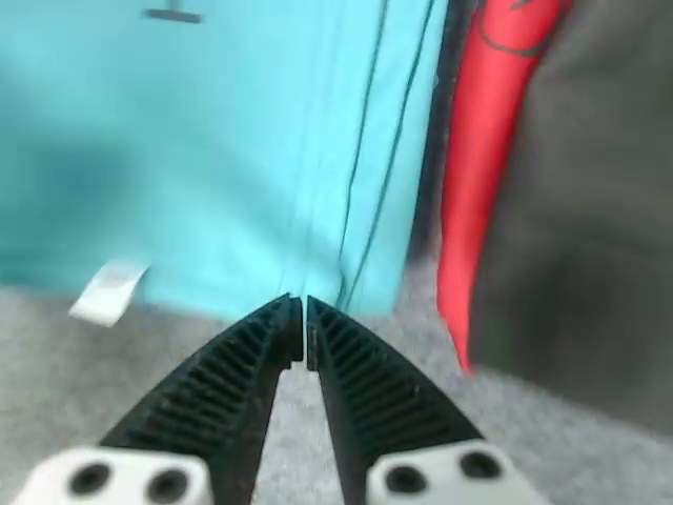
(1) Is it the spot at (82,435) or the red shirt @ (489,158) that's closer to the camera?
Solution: The red shirt @ (489,158).
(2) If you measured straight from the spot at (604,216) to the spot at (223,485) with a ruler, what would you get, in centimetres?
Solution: Approx. 11.0 cm.
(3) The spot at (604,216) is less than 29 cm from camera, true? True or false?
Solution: True.
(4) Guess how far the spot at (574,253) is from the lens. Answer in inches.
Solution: Approx. 5.0 in.
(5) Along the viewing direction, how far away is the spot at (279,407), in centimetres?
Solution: Approx. 20.1 cm.
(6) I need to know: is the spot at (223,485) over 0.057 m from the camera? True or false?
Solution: True.
